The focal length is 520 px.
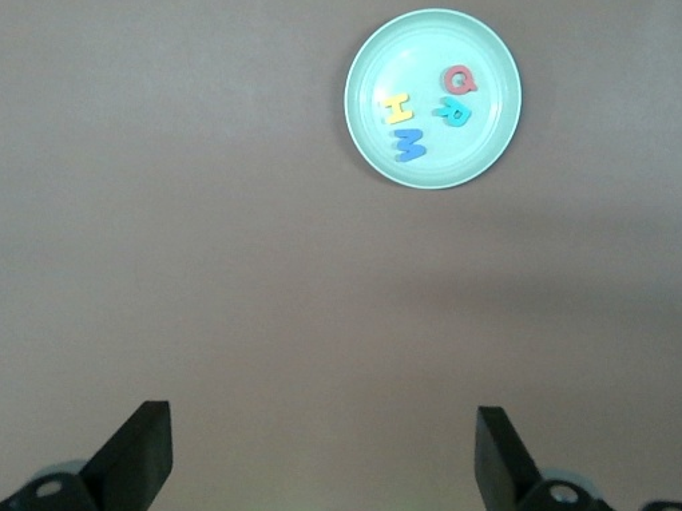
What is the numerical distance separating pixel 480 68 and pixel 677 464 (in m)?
0.582

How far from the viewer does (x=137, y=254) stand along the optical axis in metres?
0.672

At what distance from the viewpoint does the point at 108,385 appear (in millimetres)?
716

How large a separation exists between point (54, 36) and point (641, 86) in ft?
2.291

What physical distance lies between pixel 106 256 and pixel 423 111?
44.0 cm

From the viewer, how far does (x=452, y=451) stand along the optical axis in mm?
702

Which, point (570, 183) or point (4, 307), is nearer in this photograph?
point (570, 183)

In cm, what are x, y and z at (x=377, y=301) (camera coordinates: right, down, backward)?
(4.7, 5.8, -66.3)

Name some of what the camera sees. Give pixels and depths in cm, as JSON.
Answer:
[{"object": "green plate", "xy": [487, 150], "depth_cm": 59.6}]

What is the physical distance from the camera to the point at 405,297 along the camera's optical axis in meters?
0.659

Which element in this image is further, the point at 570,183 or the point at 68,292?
the point at 68,292

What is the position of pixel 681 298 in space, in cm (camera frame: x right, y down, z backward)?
(42.7, 5.5, -63.5)

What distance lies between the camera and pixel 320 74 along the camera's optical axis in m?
0.605

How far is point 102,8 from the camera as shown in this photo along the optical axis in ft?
1.991

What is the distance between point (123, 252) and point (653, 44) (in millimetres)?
688

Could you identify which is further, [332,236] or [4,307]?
[4,307]

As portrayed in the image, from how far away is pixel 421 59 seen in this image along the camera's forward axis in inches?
23.19

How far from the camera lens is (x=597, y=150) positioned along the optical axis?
0.602m
